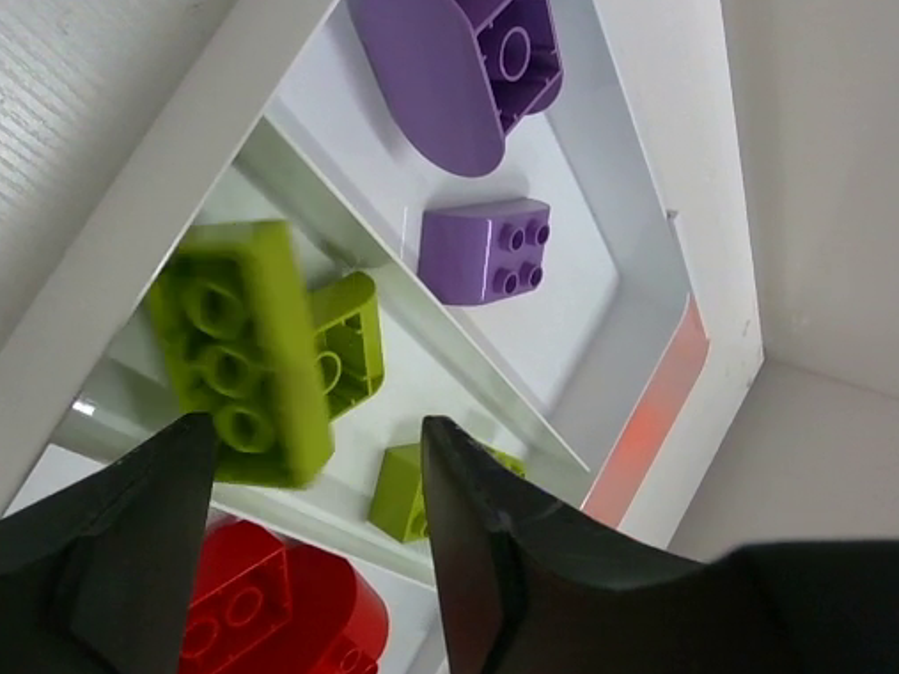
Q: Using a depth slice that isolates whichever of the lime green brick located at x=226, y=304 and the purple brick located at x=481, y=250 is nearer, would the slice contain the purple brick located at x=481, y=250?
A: no
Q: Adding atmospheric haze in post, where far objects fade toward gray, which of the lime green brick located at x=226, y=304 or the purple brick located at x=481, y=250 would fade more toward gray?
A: the purple brick
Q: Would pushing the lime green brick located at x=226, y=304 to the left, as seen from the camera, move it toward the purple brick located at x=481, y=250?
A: no
